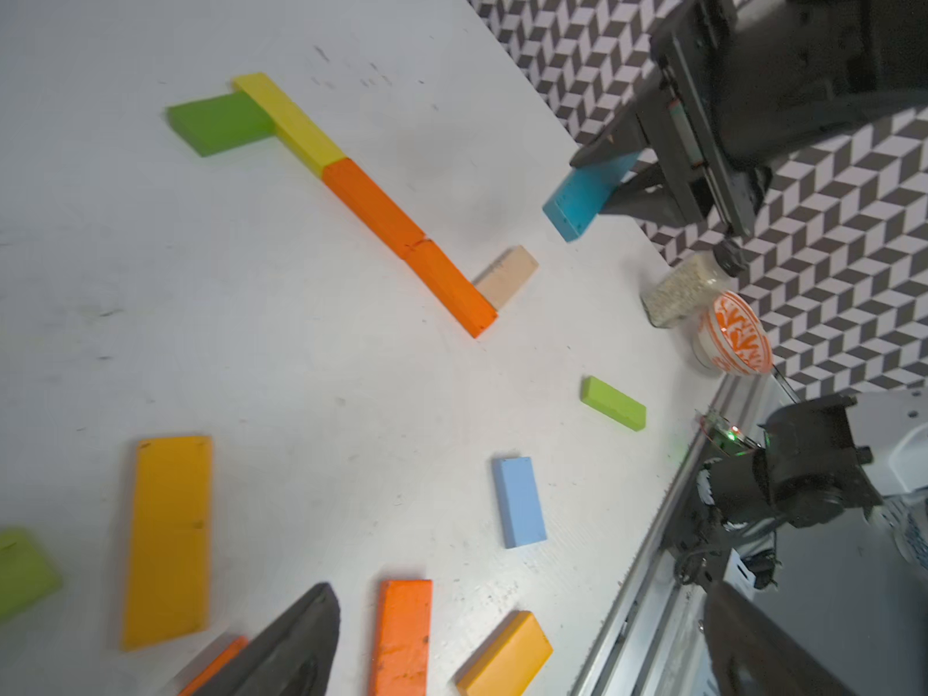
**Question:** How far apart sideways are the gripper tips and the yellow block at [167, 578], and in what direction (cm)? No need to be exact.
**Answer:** left 16

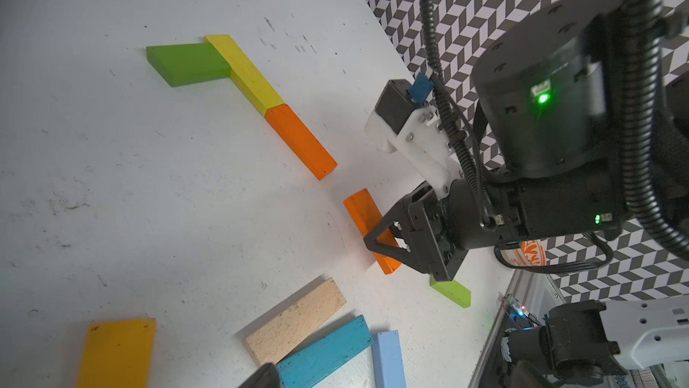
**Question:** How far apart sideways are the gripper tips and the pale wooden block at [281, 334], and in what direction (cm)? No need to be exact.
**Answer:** left 8

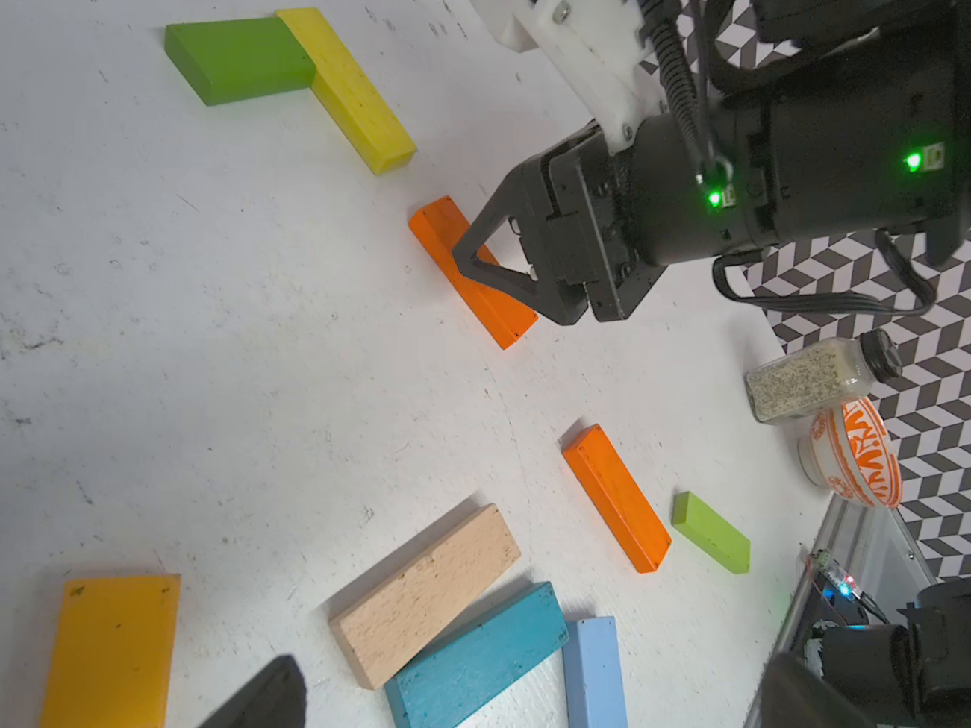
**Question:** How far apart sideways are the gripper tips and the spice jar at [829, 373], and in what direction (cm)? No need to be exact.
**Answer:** right 27

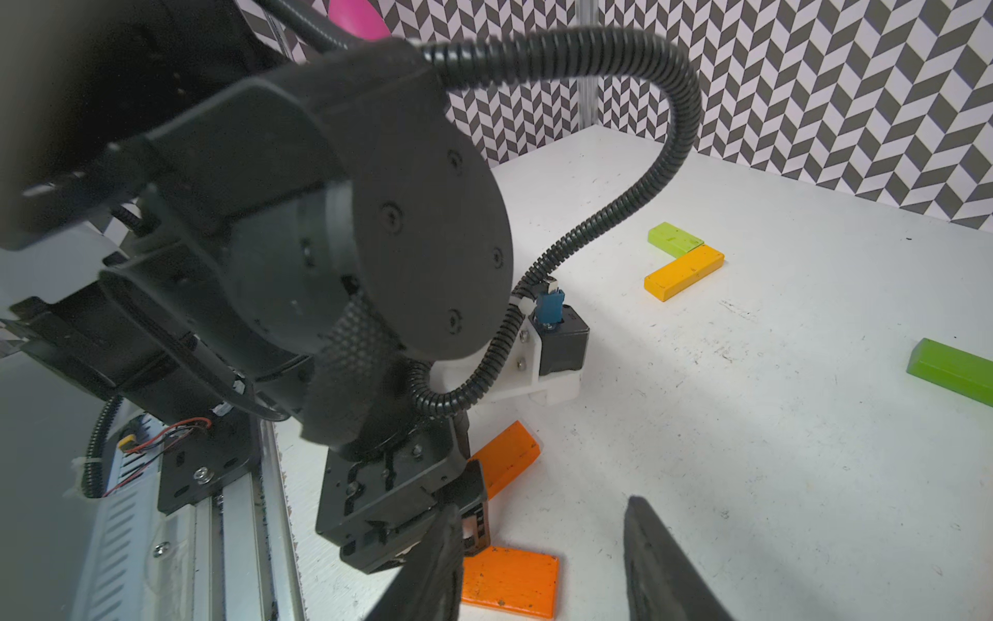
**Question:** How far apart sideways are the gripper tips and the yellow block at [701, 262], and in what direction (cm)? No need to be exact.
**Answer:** right 20

